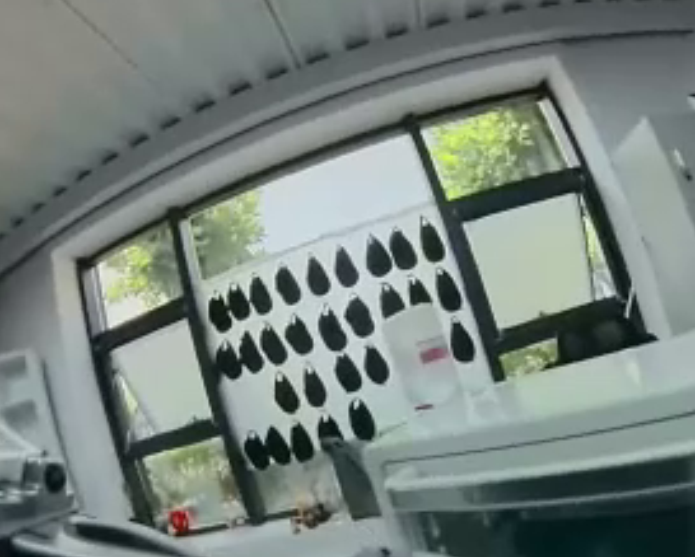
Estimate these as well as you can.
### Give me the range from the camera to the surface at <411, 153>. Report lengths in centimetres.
249 cm

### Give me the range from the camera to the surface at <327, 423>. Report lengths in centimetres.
223 cm

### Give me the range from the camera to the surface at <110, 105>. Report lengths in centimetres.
203 cm

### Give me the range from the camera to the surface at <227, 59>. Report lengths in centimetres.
206 cm

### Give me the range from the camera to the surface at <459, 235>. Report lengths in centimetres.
225 cm

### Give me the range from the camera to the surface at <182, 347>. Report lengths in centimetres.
253 cm

